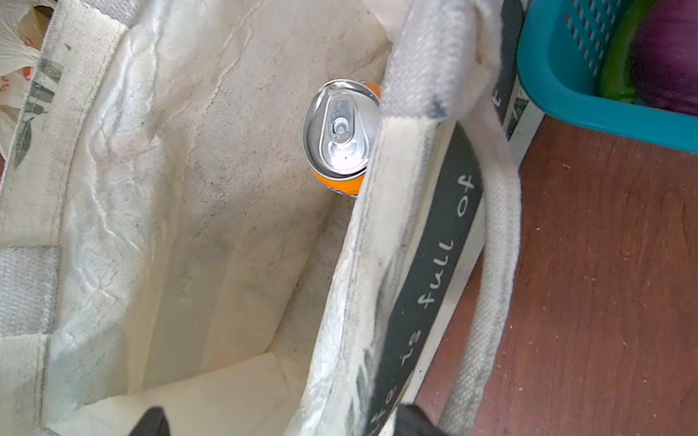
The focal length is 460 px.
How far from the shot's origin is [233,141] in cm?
26.7

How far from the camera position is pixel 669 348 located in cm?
30.7

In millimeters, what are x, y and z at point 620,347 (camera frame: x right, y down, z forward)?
(159, 71, 315)

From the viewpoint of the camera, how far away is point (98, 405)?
0.234 metres

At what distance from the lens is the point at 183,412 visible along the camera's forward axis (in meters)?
0.265

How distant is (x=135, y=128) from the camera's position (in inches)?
8.24

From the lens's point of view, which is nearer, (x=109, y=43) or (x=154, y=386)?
(x=109, y=43)

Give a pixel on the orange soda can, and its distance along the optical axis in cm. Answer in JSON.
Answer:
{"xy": [343, 137], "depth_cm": 27.3}

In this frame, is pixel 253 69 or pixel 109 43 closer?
pixel 109 43

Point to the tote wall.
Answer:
(403, 338)

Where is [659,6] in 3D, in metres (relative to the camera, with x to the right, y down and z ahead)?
(0.160, -0.106, 0.259)

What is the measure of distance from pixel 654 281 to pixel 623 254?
20mm

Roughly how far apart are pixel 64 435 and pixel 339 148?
197 mm

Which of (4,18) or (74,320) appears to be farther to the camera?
(4,18)

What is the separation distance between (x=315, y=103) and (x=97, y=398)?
19.8 cm

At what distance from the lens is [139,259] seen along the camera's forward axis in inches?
9.19

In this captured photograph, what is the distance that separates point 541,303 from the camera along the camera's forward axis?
1.087ft

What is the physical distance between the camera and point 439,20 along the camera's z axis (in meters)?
0.111

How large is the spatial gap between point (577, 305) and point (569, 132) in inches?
4.12
